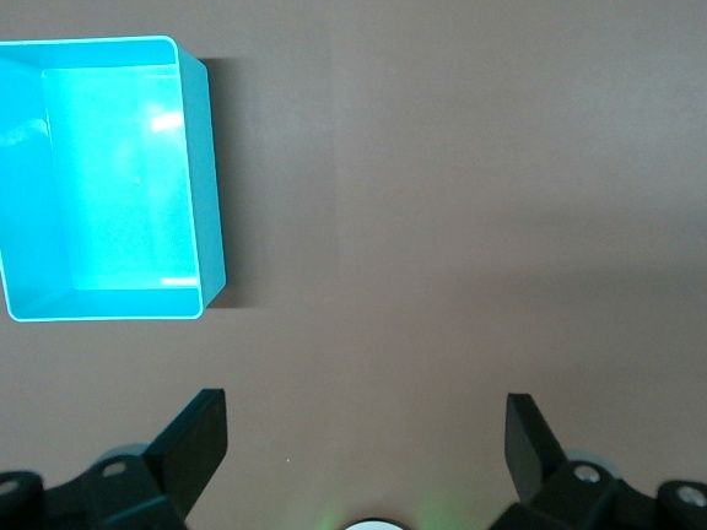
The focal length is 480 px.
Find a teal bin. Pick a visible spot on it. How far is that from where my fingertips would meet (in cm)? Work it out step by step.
Where the fingertips would meet: at (366, 420), depth ~ 16.4 cm
Teal bin: at (111, 222), depth ~ 64.9 cm
Forward = object depth - fingertip depth = 64.9 - 16.4 = 48.5 cm
Right of the fingertips ~ -38.2 cm
Down from the fingertips ~ -8.7 cm
Total distance = sqrt(forward**2 + right**2 + down**2) = sqrt(48.5**2 + (-38.2)**2 + (-8.7)**2) = 62.3 cm
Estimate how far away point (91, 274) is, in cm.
66.2
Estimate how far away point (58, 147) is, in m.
0.63
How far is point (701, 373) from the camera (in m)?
0.67
